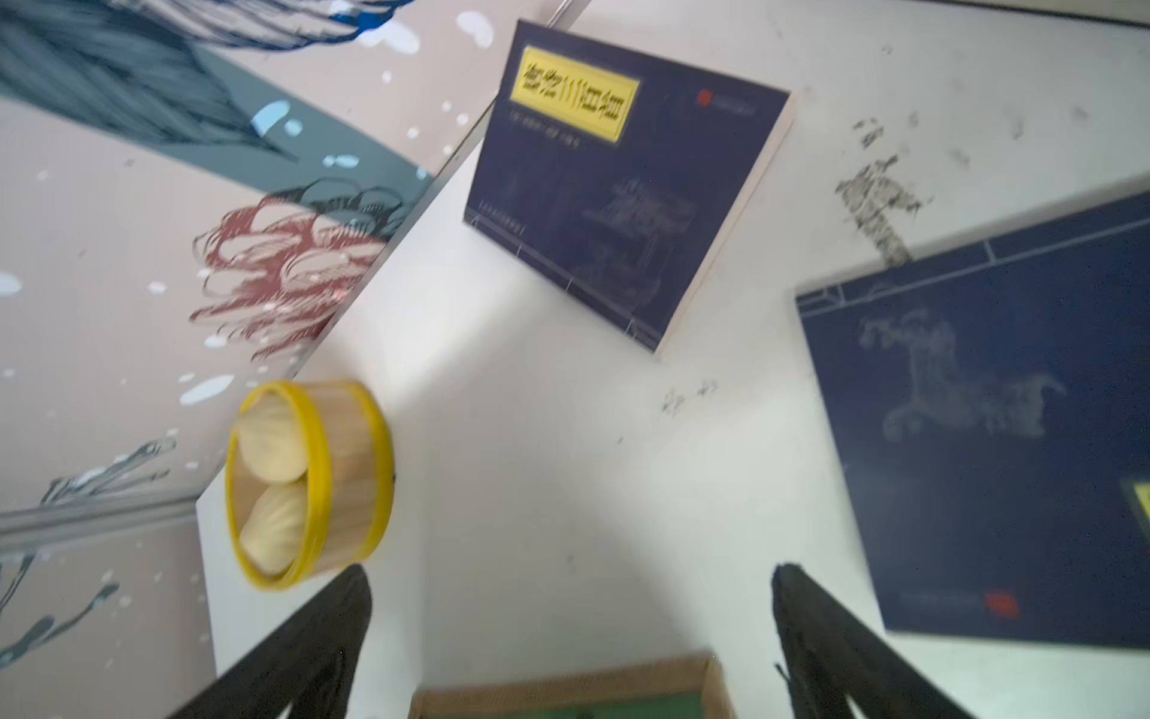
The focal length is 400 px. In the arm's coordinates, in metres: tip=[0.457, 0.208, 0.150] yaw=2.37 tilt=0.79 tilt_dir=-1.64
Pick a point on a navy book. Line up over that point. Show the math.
Navy book: pixel (629, 143)
Where the gripper would land: (718, 488)
Error right in the picture ≈ -0.041 m
Error up in the picture ≈ 0.181 m
Picture right, in the arm's axes = (cos(yaw), sin(yaw)) = (cos(2.37), sin(2.37)) = (-0.717, 0.697)
Picture up, in the arm's axes = (-sin(yaw), cos(yaw)) = (-0.697, -0.717)
Move = error right × picture right + error up × picture up = -0.041 × (-0.717, 0.697) + 0.181 × (-0.697, -0.717) = (-0.097, -0.158) m
Target = tip + move = (0.457, 0.208) + (-0.097, -0.158) = (0.360, 0.050) m
Length of the move = √((-0.097)² + (-0.158)²) = 0.185 m
Lined up before the move (within 0.02 m)? 0.185 ≥ 0.02, so no
